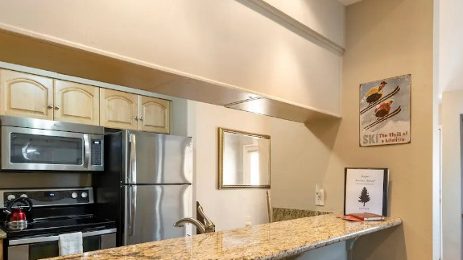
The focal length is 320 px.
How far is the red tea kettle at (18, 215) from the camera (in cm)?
250.6
